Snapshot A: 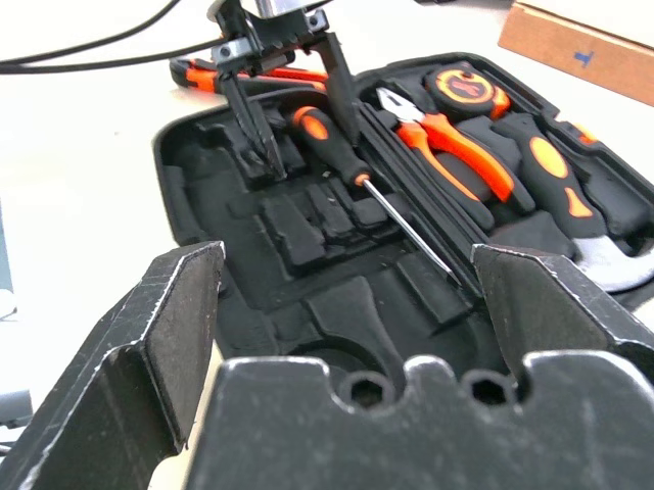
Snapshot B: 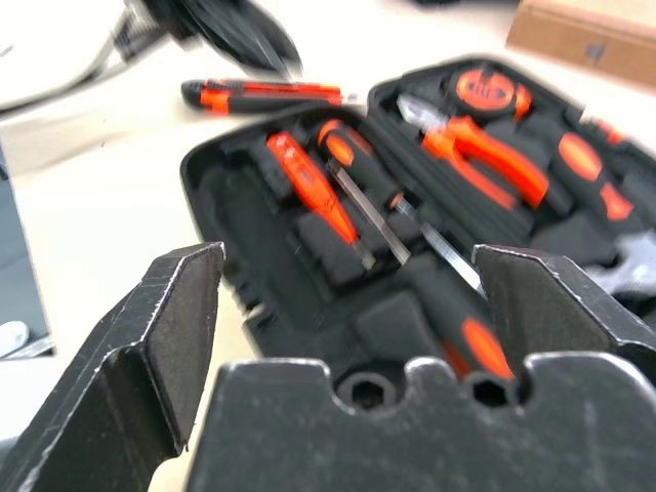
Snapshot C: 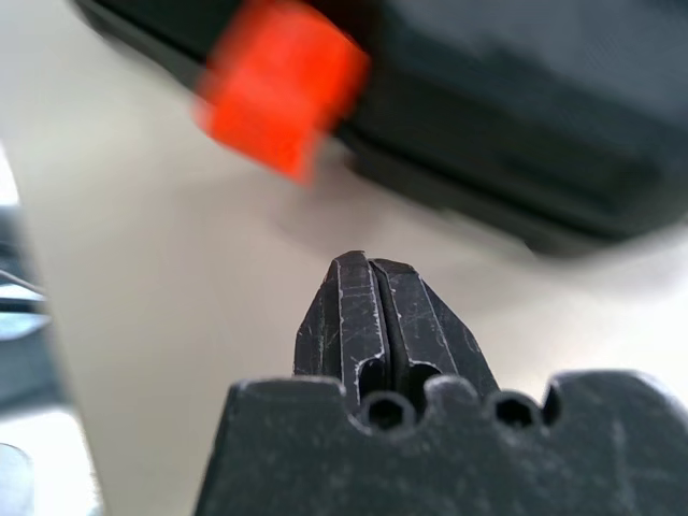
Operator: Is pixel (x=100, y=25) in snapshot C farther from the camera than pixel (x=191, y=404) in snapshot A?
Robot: yes
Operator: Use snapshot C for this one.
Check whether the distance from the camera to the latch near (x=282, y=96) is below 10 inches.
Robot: yes
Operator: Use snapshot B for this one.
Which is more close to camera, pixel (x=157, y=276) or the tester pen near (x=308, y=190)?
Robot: pixel (x=157, y=276)
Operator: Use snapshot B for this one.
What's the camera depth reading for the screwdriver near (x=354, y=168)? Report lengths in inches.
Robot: 10.9 inches
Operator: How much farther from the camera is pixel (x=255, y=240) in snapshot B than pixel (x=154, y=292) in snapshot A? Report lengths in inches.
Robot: 7.5 inches
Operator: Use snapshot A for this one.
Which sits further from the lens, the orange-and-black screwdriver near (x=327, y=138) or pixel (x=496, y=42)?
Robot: pixel (x=496, y=42)
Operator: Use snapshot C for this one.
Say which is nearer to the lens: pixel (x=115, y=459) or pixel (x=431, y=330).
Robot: pixel (x=431, y=330)
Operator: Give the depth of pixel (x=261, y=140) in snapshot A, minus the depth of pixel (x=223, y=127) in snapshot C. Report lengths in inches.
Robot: 6.2 inches
